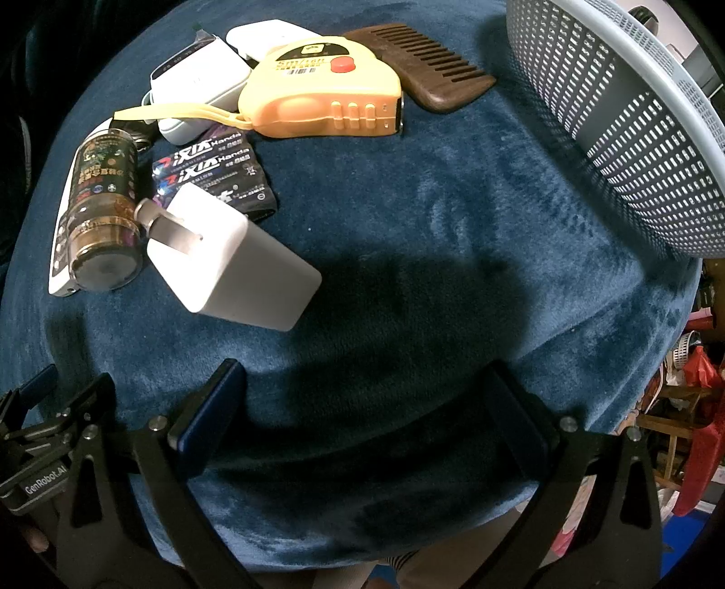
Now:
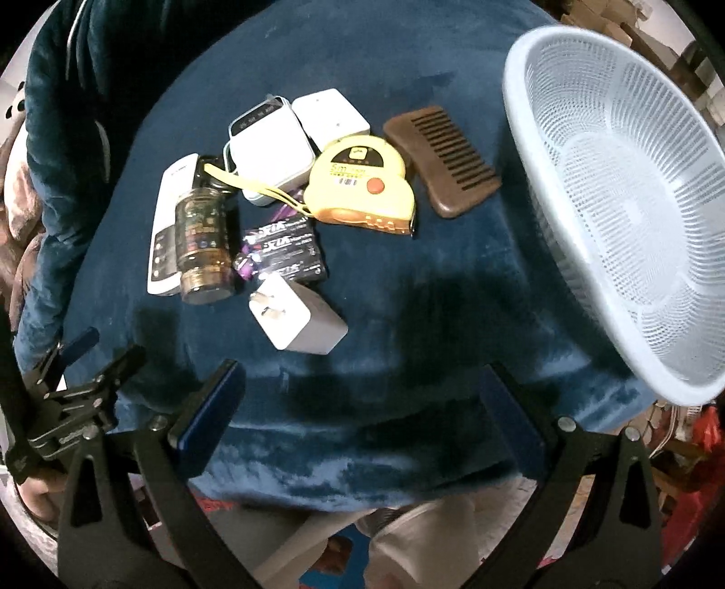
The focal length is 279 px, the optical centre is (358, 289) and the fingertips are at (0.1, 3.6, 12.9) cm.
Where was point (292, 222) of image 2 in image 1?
[221, 139]
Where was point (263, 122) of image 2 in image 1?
[191, 57]
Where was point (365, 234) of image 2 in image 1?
[330, 143]
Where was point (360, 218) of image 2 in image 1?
[322, 109]
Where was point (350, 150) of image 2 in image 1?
[302, 48]
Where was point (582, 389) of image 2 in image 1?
[647, 309]
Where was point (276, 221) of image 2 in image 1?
[198, 143]
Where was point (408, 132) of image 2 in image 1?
[370, 40]
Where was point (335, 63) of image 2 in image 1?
[273, 8]
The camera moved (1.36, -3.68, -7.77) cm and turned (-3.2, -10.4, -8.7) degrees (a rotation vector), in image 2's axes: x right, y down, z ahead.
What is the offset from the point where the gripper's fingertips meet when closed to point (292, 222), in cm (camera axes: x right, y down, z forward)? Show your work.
Match in image 1: (221, 139)
Lens distortion: too large to triangulate
Depth ≈ 18.8 cm
Right of the camera ≈ -4.6 cm
Down from the camera ≈ -4.7 cm
From the fingertips = (right, down, depth) - fingertips = (-4.6, -4.7, 18.8) - (0.1, 3.6, 12.9) = (-4.7, -8.3, 5.9) cm
Between the fingers? no
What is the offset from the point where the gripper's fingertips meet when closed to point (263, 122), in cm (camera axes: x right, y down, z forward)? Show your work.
Match in image 1: (191, 57)
Lens distortion: too large to triangulate
Depth ≈ 18.9 cm
Right of the camera ≈ -7.7 cm
Down from the camera ≈ -13.7 cm
From the fingertips = (right, down, depth) - fingertips = (-7.7, -13.7, 18.9) - (0.1, 3.6, 12.9) = (-7.8, -17.3, 6.0) cm
Between the fingers? no
